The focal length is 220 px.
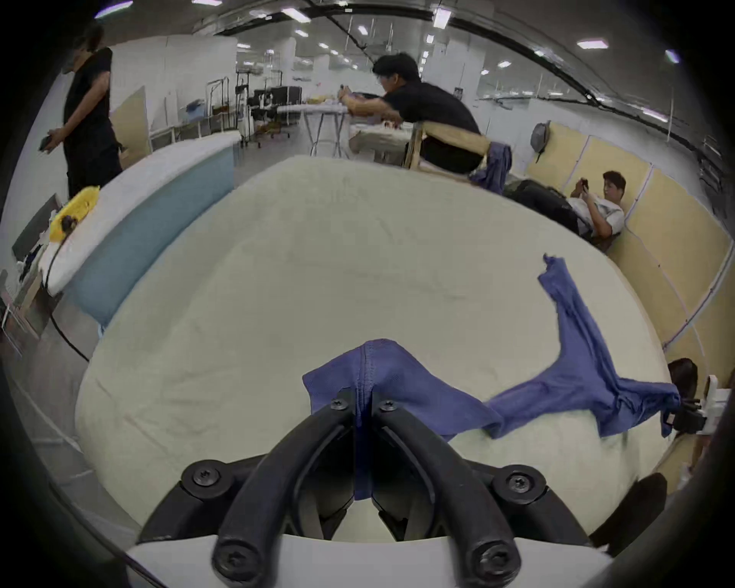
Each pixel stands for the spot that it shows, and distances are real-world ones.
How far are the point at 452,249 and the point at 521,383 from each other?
299 millimetres

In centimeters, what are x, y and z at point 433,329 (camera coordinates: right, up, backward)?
(9.4, -5.0, -30.1)

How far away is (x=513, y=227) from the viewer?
594mm

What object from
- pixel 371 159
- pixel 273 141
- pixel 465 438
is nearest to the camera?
pixel 465 438

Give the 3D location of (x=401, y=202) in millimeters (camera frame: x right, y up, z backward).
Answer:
(93, 255, -558)

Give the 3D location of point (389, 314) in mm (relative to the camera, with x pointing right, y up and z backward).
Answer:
(30, -28, -309)

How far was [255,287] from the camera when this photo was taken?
1.004 feet

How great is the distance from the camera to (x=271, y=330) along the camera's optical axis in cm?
26.6

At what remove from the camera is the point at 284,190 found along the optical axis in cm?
52.8

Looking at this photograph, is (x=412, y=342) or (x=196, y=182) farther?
(x=196, y=182)

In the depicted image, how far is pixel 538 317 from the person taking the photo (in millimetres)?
346

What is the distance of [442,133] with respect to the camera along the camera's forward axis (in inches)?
33.47

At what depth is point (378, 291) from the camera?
33.3 cm

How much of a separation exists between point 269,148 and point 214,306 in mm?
3731

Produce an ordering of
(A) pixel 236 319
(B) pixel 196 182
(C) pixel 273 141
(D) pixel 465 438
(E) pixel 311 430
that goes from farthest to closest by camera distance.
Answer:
(C) pixel 273 141 → (B) pixel 196 182 → (A) pixel 236 319 → (D) pixel 465 438 → (E) pixel 311 430

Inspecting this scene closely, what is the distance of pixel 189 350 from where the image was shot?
22.3cm

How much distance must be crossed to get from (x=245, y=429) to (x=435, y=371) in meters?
0.24

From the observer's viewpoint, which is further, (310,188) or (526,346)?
(310,188)

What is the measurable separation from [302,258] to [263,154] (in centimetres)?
325.0

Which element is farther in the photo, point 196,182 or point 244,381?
point 196,182

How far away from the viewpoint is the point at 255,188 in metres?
0.53

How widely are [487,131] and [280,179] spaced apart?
6.62 m

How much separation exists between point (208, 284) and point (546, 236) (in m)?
1.03
